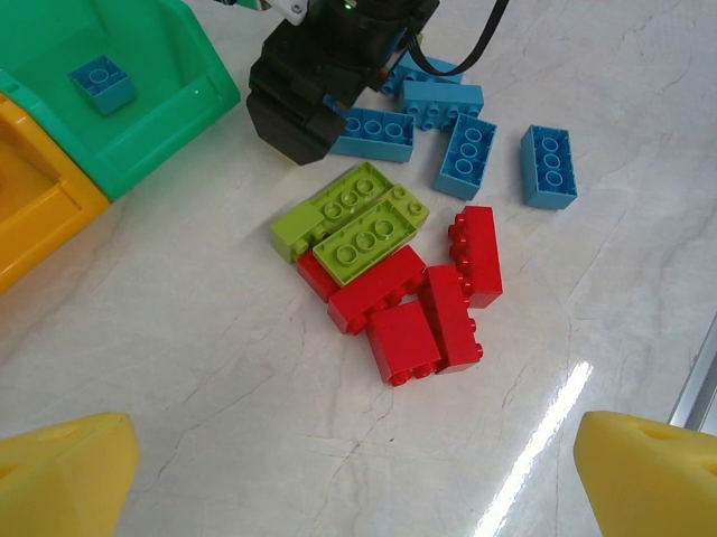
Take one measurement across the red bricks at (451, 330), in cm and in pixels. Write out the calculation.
Real size ≈ 6.4 cm
Opposite edges: (439, 266), (459, 367)
Apparent size = sqrt((459 - 439)^2 + (367 - 266)^2) = 103 px
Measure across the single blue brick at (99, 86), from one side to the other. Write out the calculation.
Real size ≈ 3.2 cm
Opposite edges: (88, 97), (120, 70)
Apparent size = sqrt((120 - 88)^2 + (97 - 70)^2) = 42 px
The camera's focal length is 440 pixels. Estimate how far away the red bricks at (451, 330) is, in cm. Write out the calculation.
Distance from the camera = focal length * real size / apparent size = 440 * 6.4 / 103 = 27.3 cm
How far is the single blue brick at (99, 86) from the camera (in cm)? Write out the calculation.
Distance from the camera = focal length * real size / apparent size = 440 * 3.2 / 42 = 33.5 cm
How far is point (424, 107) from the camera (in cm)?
34.4
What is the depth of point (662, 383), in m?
0.296
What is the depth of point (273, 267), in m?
0.303
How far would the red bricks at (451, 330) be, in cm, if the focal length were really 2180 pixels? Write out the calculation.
Distance from the camera = focal length * real size / apparent size = 2180 * 6.4 / 103 = 135.5 cm
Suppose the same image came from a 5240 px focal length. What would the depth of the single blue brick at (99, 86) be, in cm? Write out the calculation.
Distance from the camera = focal length * real size / apparent size = 5240 * 3.2 / 42 = 399.2 cm
